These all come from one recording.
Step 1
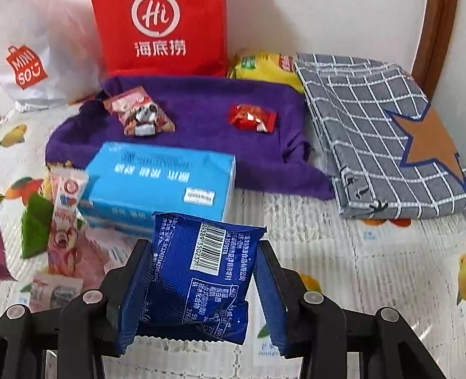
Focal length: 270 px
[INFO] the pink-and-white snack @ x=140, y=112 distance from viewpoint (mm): 345
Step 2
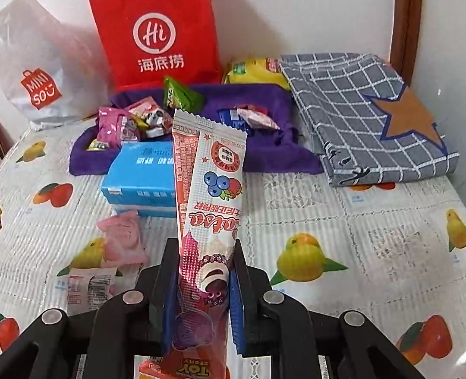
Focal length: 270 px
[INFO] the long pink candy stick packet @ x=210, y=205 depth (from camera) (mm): 103
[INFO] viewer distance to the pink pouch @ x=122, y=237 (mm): 282
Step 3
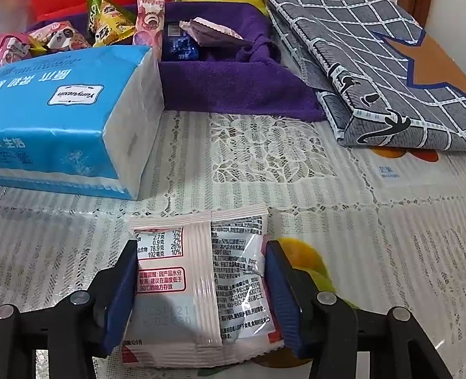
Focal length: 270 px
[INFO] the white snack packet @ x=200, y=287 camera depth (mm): 97
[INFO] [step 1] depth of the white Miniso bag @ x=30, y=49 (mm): 323
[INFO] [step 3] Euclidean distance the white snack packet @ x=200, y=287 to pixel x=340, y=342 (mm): 56
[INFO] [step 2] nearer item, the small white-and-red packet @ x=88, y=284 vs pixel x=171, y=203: small white-and-red packet @ x=88, y=284
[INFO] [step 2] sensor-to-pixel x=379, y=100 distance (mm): 438
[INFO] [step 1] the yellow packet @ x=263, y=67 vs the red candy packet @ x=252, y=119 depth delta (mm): 73
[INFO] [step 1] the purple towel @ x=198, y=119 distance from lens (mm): 400
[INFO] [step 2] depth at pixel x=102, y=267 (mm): 261
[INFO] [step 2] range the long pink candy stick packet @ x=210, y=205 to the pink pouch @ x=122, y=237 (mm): 219
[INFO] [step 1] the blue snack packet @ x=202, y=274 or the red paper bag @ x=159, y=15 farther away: red paper bag
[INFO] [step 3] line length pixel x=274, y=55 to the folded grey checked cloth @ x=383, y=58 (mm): 155
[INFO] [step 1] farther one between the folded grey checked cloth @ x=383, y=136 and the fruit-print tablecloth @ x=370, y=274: folded grey checked cloth
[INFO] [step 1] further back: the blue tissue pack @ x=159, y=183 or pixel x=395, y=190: pixel x=395, y=190
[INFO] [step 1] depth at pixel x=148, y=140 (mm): 360
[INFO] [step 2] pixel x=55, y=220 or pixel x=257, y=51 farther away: pixel x=257, y=51
